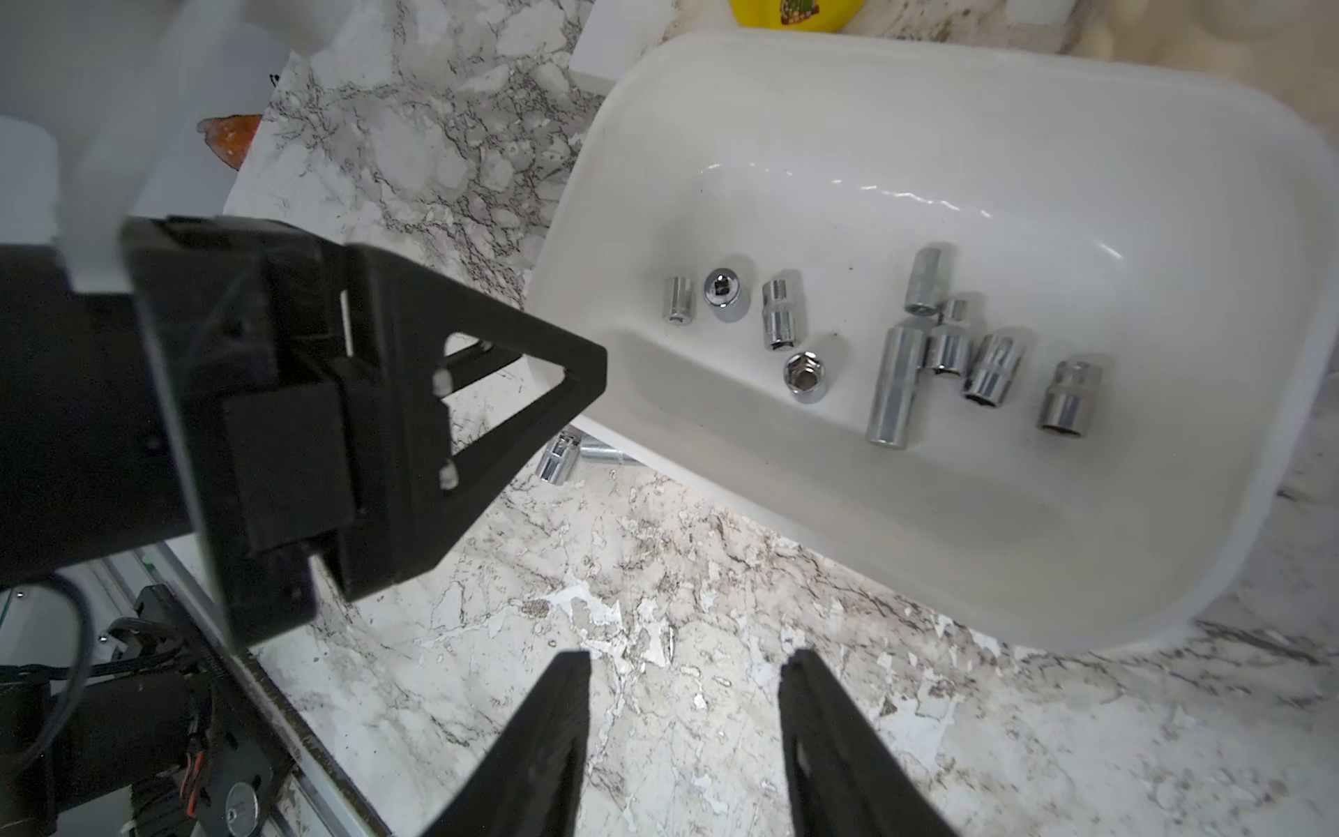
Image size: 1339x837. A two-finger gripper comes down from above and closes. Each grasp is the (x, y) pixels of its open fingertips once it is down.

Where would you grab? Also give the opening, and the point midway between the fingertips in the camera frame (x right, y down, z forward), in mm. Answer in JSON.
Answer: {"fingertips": [[690, 319], [759, 266]], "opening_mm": 42, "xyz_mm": [27, -58, 240]}

